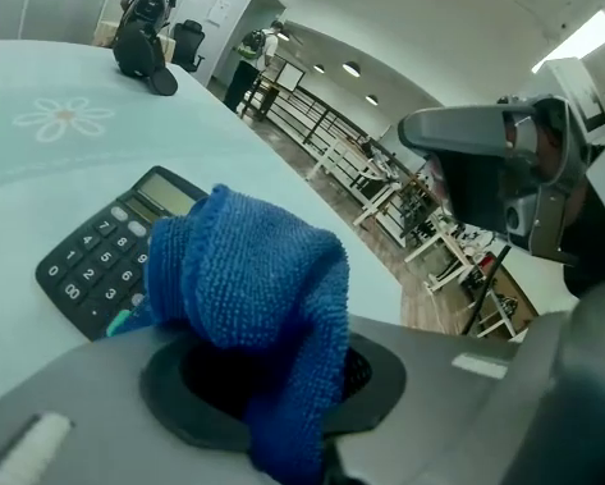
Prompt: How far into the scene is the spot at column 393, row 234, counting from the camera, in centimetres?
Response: 320.2 centimetres

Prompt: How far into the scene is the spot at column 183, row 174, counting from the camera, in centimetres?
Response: 23.4 centimetres

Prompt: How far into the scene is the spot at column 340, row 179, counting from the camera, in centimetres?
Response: 336.8 centimetres

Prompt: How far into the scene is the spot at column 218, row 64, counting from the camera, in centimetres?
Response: 328.1 centimetres

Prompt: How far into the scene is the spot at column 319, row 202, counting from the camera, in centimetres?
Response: 45.8 centimetres

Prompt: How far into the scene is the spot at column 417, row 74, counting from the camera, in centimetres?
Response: 225.5 centimetres

